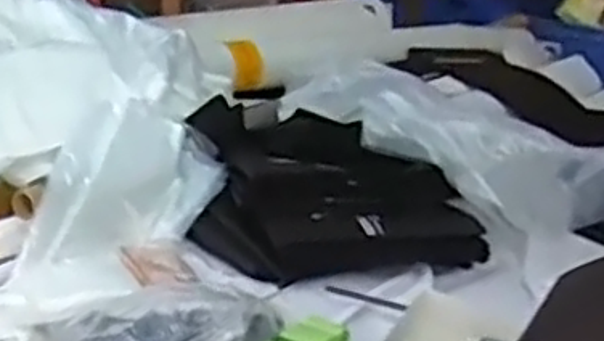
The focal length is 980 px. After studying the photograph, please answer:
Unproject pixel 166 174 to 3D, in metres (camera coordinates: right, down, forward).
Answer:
(-0.202, 0.006, 1.452)

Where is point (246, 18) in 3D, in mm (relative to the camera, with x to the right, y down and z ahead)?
(-141, -385, 2500)

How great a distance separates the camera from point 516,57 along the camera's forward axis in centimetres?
242.1

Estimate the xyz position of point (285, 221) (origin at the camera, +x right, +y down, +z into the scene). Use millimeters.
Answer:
(-24, 72, 1399)

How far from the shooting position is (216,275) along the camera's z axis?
52.03 inches

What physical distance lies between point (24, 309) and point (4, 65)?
0.53m

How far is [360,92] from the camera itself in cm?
157.6

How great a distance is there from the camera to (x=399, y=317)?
47.72 inches

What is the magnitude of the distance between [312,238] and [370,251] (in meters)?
0.08

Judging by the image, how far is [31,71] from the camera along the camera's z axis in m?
1.53

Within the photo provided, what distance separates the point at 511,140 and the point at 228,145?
42.7 cm

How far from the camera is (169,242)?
1.36 m

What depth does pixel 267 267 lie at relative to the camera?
1.32 meters

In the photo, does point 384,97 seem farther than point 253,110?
No

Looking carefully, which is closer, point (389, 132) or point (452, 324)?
point (452, 324)

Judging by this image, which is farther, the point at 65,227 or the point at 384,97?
the point at 384,97

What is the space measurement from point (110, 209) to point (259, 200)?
0.697ft

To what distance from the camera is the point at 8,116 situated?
1.52m

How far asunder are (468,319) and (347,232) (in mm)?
226

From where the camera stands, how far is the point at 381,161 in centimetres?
148.8

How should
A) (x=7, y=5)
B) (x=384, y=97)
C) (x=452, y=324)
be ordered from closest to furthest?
1. (x=452, y=324)
2. (x=384, y=97)
3. (x=7, y=5)

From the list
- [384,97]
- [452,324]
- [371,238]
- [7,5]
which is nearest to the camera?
[452,324]

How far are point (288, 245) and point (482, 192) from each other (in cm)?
28.0
